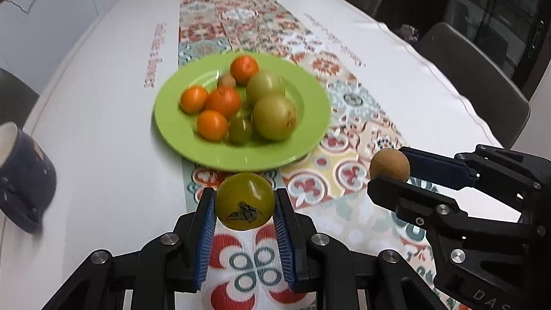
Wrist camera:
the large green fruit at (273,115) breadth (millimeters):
46
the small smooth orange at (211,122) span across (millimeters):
33
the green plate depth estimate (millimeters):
260
